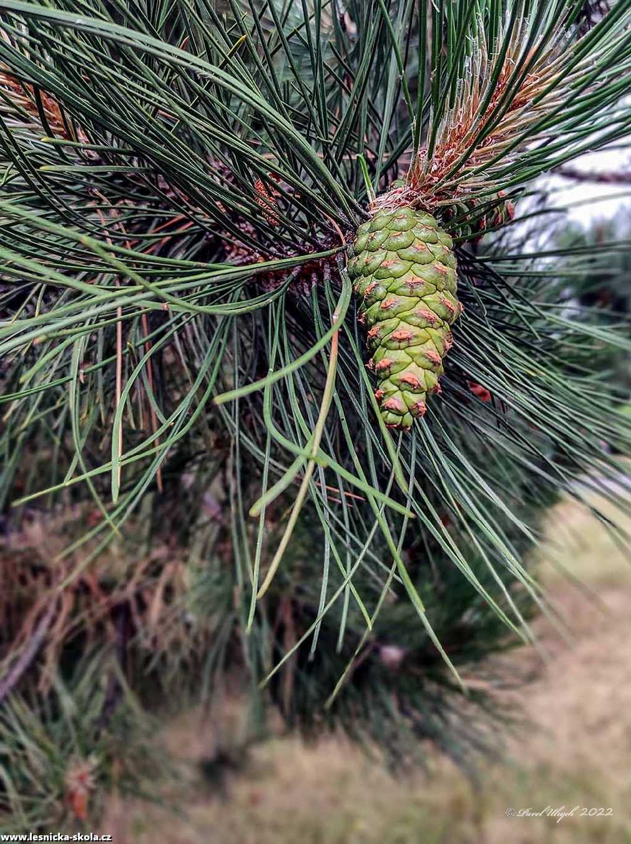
The length of the green pine cone at (405, 306) is what? Answer in metres.
=> 0.074 m
To grasp the green pine cone at (405, 306), what opening width is needed? Answer in metres.
=> 0.034 m
Range to the green pine cone at (405, 306)? Answer in metres.
=> 0.282 m
